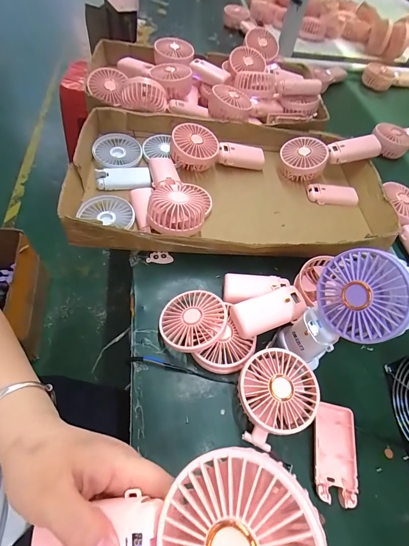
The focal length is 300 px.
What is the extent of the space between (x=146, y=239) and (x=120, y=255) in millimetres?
882

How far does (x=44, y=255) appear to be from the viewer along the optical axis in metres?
1.225

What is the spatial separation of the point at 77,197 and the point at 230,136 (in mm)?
328

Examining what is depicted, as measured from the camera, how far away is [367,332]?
276 millimetres

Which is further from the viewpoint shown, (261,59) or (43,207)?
(43,207)

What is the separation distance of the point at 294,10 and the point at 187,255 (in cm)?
81.2

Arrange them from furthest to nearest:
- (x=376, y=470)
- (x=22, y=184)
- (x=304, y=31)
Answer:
(x=22, y=184) → (x=304, y=31) → (x=376, y=470)

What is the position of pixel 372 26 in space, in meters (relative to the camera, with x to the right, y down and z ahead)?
(0.531, -0.779, 0.942)

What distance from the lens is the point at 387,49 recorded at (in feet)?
3.049

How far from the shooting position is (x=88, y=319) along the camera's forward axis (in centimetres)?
114.8

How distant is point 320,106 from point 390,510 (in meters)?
0.725

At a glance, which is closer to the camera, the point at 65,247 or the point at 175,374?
the point at 175,374

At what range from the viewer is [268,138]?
61.7 cm

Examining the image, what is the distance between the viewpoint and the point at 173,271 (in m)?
0.460

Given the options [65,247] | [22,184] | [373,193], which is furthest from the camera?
[22,184]

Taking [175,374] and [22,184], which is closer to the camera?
[175,374]

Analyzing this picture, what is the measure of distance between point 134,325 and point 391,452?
1.122 feet

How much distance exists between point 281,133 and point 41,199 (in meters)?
1.098

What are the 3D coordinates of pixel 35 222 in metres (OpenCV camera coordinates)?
(-0.729, -0.218, 1.284)

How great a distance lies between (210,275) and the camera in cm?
45.5

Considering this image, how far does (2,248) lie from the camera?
0.982m

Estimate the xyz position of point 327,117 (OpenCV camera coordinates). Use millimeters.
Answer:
(262, -332, 637)

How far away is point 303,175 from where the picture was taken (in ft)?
1.888
